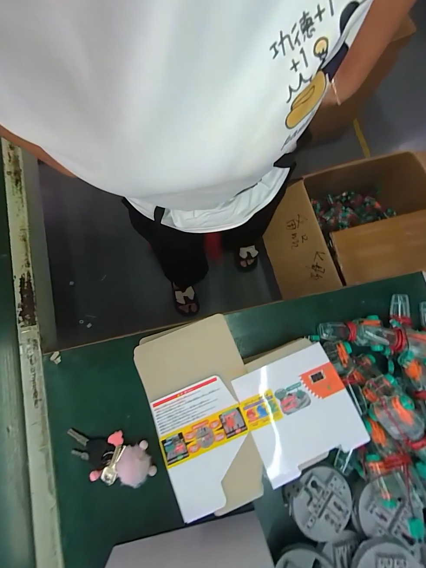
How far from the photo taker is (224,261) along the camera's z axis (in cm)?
129.1

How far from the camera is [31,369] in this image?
0.481 metres

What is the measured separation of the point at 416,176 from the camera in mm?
1080

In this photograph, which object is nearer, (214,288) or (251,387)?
(251,387)

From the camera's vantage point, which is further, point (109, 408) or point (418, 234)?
point (418, 234)

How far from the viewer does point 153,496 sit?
0.442m

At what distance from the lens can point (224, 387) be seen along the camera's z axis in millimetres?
428

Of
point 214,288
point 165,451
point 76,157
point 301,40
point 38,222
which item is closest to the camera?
point 301,40

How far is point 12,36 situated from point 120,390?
0.477 m

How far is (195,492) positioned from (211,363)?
0.247m

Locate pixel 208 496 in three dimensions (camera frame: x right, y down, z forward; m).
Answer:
(-0.008, 0.386, 0.467)

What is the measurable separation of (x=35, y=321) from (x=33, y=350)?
5.5cm

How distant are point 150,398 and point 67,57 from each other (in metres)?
0.432

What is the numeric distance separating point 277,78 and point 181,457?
1.549 feet

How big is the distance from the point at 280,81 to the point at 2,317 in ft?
3.947

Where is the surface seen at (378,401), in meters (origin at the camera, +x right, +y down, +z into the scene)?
(0.276, 0.196, 0.428)

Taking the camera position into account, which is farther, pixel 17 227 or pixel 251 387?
pixel 17 227

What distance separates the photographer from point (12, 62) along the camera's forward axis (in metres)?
0.136

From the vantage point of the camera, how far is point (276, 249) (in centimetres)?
107.0

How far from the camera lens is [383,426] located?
0.418 metres

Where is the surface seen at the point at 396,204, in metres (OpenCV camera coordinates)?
(0.837, -0.365, 1.170)

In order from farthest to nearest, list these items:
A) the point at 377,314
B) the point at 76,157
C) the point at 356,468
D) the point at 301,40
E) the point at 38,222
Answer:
the point at 38,222, the point at 377,314, the point at 356,468, the point at 76,157, the point at 301,40

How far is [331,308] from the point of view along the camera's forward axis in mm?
520
